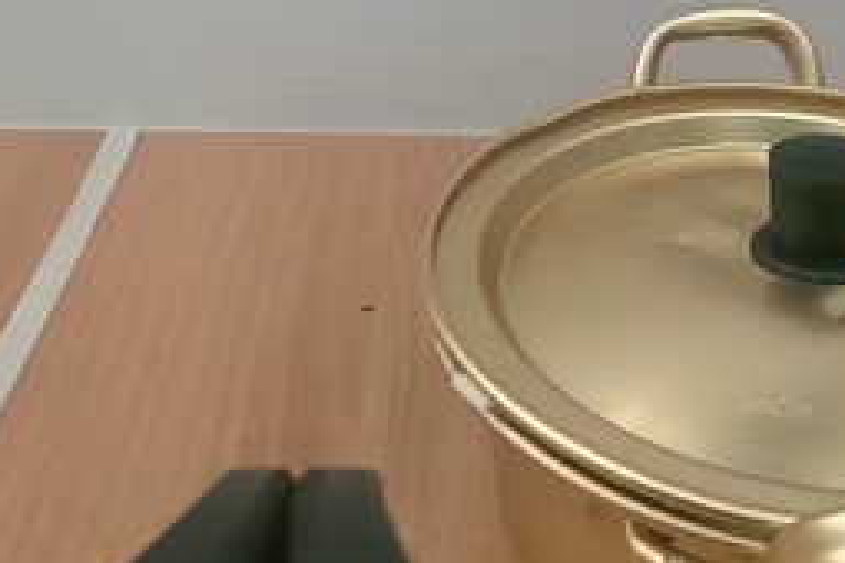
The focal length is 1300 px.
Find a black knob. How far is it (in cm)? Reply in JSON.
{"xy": [816, 236], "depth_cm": 26.9}
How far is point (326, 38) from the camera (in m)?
0.48
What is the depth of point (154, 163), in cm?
47.6
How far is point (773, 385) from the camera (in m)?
0.25
